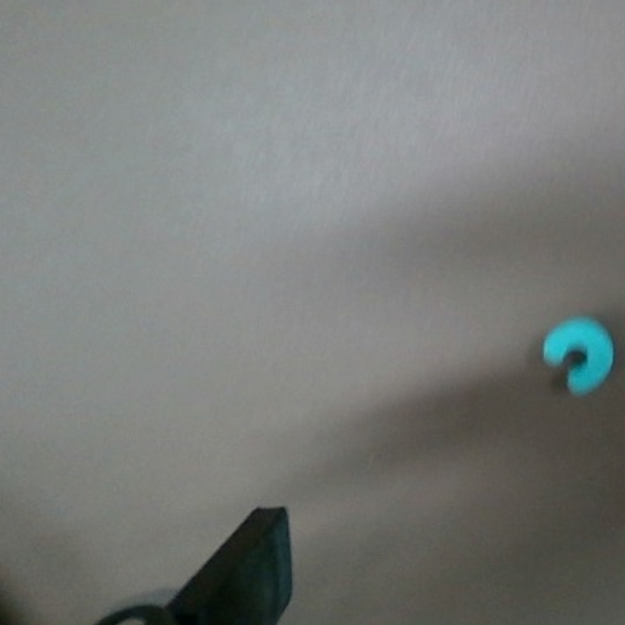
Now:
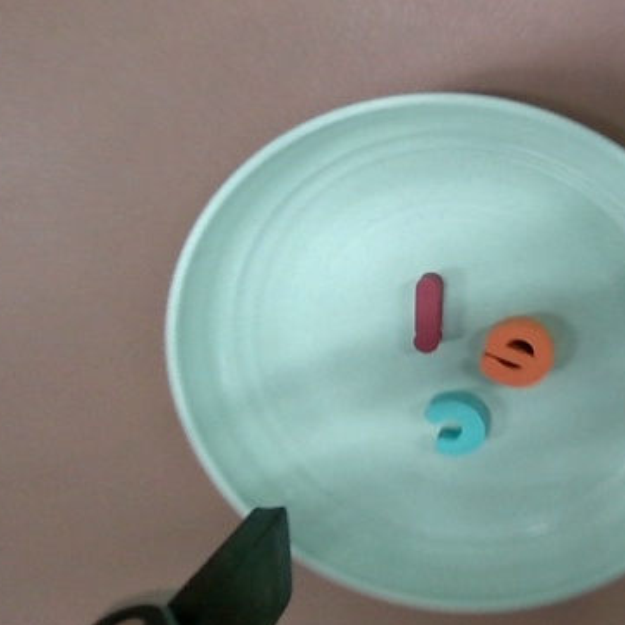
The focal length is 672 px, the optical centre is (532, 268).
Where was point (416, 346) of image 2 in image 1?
out of view
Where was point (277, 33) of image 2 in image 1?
out of view
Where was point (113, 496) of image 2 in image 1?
out of view
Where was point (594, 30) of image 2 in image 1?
out of view
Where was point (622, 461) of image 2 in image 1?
out of view
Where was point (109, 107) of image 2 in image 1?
out of view
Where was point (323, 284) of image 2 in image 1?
out of view
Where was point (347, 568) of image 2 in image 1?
out of view
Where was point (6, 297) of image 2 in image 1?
out of view
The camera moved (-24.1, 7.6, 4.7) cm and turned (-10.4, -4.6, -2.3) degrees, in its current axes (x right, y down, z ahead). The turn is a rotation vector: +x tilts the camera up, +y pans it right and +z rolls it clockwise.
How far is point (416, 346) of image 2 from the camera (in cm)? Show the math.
Same point in image 1: out of view, so can't triangulate
Depth: about 23.3 cm
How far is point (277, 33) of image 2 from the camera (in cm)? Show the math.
Same point in image 1: out of view, so can't triangulate
Depth: about 21.0 cm
